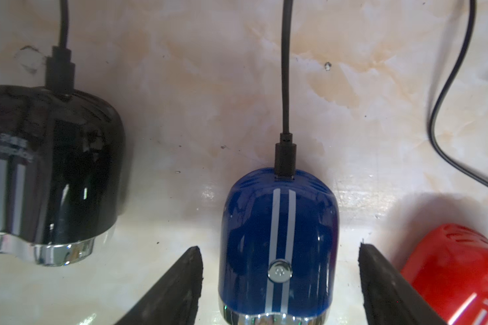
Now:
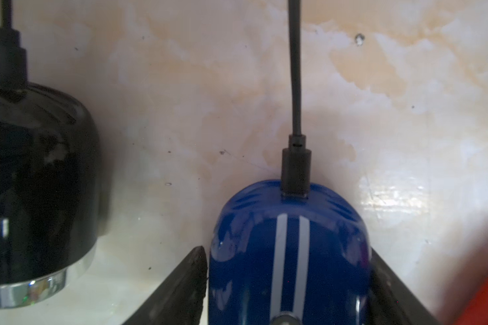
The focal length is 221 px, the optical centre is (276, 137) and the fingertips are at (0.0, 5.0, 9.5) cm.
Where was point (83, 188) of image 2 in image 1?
[112, 173]
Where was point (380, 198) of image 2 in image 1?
[342, 184]
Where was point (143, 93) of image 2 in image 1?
[161, 99]
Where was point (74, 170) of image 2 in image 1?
[108, 159]
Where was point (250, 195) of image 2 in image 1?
[252, 178]
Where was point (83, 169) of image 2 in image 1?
[114, 158]
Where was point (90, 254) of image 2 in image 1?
[112, 228]
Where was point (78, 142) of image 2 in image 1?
[111, 137]
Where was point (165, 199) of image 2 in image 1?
[174, 184]
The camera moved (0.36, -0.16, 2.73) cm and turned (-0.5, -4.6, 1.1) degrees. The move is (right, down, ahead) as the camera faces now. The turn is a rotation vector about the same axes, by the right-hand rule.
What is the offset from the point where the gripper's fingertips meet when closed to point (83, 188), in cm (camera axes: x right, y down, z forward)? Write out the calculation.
In image 1: (112, 173)
Lens distortion: small
Corrected for the turn = (112, 173) rotated by (0.5, 4.6, -1.1) degrees = (139, 172)
Disparity in x = 139 - 83 = 56 px
Pixels from centre = 139 - 276 = -137 px
Depth = (focal length * move right - pixels from centre * move ahead) / disparity = (221 * 0.36 - (-137) * 2.73) / 56 = (79.56 - (-374.01)) / 56 = 453.57 / 56 = 8.1 cm
Right of the camera = (x - centre x) * depth / focal length = (83 - 276) * 8.1 / 221 = -7.1 cm
Down from the camera = (y - centre y) * depth / focal length = (188 - 137) * 8.1 / 221 = 1.9 cm
From the fingertips = (right, down, depth) - fingertips = (-7.1, 1.9, 8.1) - (0.0, 5.0, 9.5) = (-7.1, -3.1, -1.4) cm
Between the fingers? no
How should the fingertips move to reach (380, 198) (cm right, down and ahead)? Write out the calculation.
In image 1: (342, 184)
Lens distortion: small, but non-square pixels can throw off triangulation
Depth: about 9.2 cm
Right of the camera = (x - centre x) * depth / focal length = (380 - 276) * 9.2 / 221 = 4.3 cm
Down from the camera = (y - centre y) * depth / focal length = (198 - 137) * 9.2 / 221 = 2.5 cm
From the fingertips = (right, down, depth) - fingertips = (4.3, 2.5, 9.2) - (0.0, 5.0, 9.5) = (4.3, -2.5, -0.3) cm
Between the fingers? no
